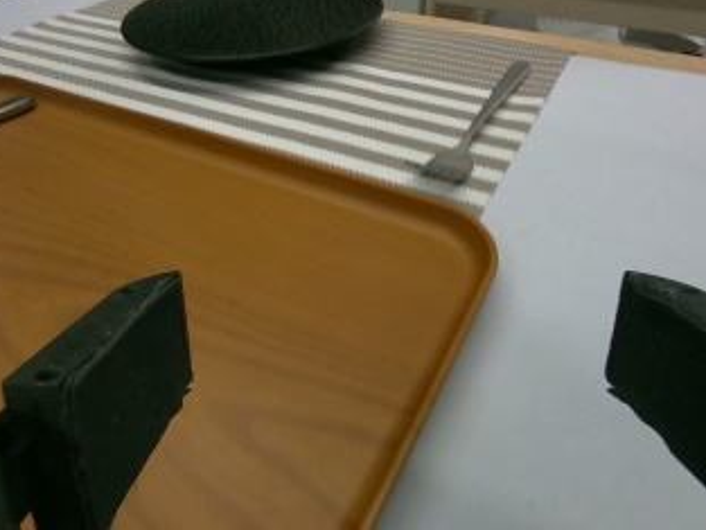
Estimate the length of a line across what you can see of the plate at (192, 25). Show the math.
Real size: about 19.3 cm
Opposite edges: (122, 25), (371, 25)
Size in the image = 371 - 122 = 249 px
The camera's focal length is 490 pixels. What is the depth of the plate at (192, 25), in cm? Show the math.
Depth = focal length * real size / size in the image = 490 * 19.3 / 249 = 38.0 cm
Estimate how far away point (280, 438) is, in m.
0.15
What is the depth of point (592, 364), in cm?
17.2
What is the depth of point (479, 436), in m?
0.15
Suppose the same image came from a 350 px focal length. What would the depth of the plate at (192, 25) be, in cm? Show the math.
Depth = focal length * real size / size in the image = 350 * 19.3 / 249 = 27.1 cm
